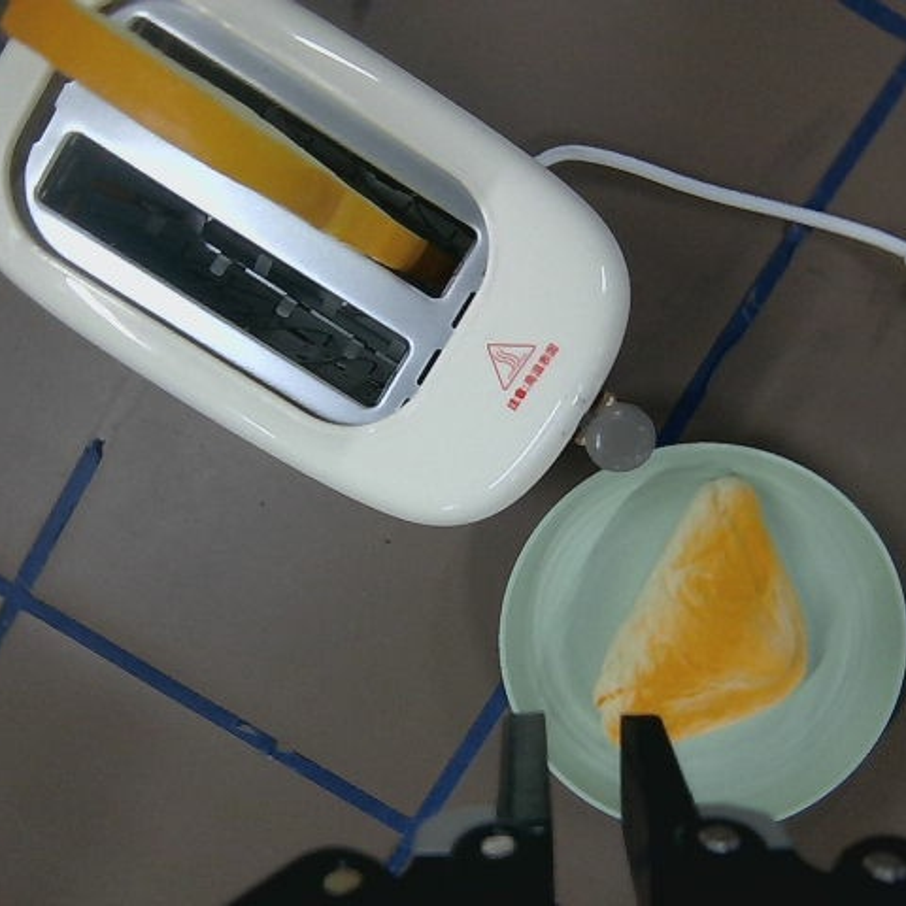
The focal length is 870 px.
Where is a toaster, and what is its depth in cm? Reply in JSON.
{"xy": [423, 391], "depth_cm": 28.6}
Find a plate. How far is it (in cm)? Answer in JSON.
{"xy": [586, 561], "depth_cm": 44.6}
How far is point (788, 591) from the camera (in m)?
0.420
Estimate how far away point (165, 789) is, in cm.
47.4
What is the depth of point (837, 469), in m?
0.444
